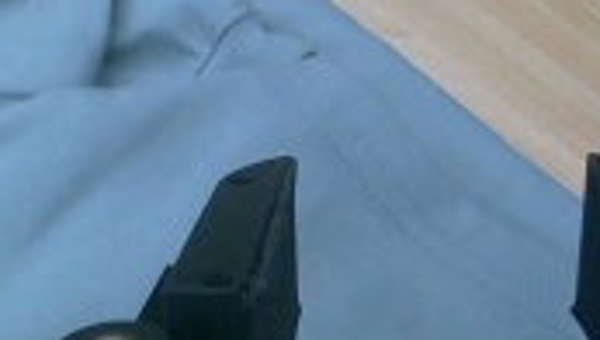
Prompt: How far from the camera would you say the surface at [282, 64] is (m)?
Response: ~0.200 m

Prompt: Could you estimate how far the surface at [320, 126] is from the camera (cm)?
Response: ~19.7 cm

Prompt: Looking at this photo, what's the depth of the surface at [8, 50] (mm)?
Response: ~179 mm

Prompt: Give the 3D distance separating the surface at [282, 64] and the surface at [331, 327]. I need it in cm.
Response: ~7.0 cm

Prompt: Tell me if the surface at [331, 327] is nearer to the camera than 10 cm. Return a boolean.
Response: false

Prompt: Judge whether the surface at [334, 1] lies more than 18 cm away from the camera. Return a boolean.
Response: true

